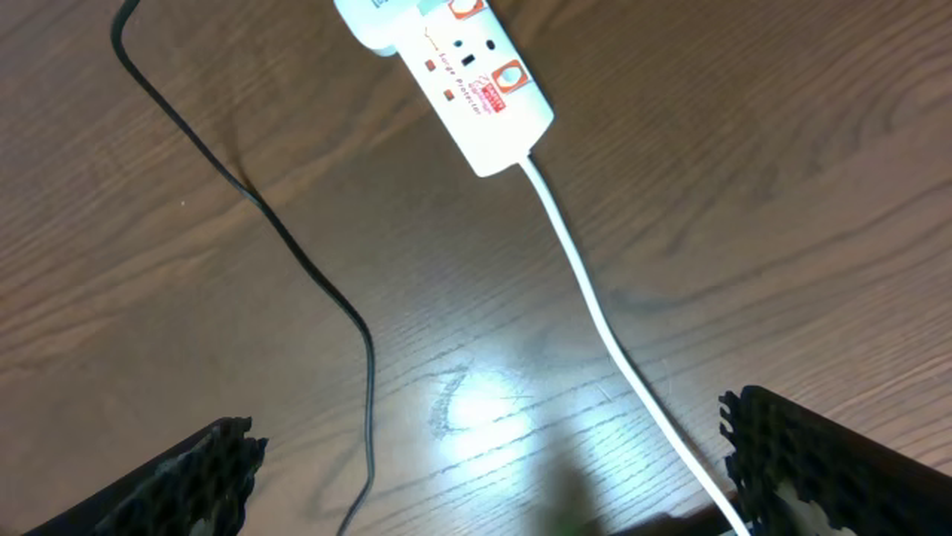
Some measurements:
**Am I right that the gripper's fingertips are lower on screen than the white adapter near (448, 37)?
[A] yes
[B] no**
A

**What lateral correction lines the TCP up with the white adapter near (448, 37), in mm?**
left: 16 millimeters

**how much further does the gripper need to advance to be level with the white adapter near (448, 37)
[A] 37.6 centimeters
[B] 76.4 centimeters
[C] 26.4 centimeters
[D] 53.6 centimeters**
C

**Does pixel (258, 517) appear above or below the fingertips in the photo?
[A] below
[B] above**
A

